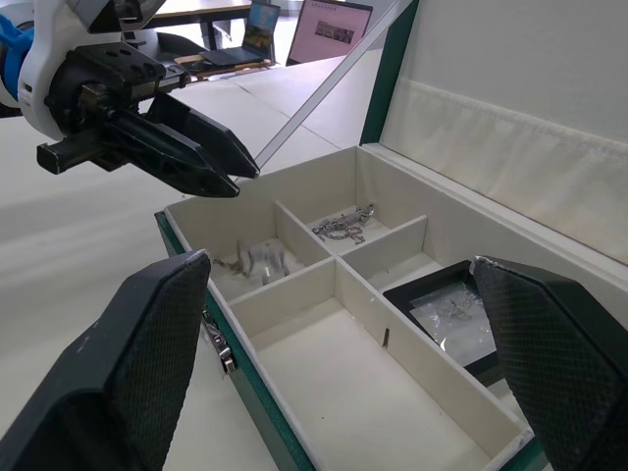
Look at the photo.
1. How far off is the spot at (244, 457) from whoever took this picture? Give it in cm. No need to be exact.
18
2. How far off is the spot at (268, 252) from whoever took this picture? Give it in cm. No need to be exact.
29
3. How far off is the spot at (133, 112) from whoever took this picture? Give it in cm. No need to be exact.
20
4. How far off is the spot at (506, 75) from whoever took this picture? Give it in cm. No need to be exact.
23
5. How far off is the spot at (353, 199) from whoever took this picture? Give it in cm. No need to be exact.
33
